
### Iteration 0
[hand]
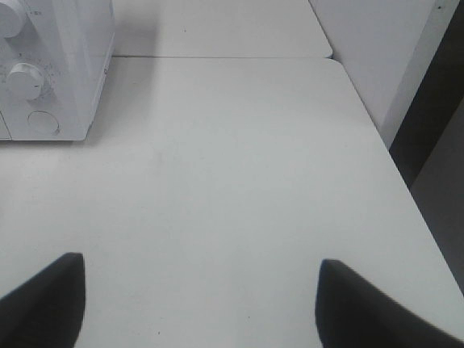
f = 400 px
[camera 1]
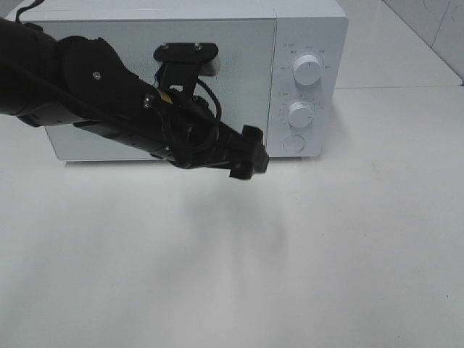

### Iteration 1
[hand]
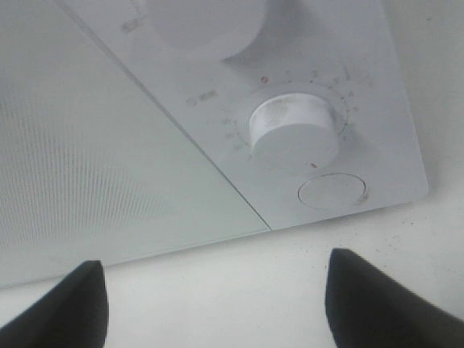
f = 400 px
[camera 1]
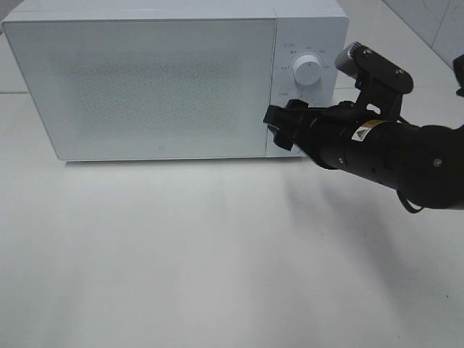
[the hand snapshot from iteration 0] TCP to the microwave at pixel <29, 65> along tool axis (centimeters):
35.6
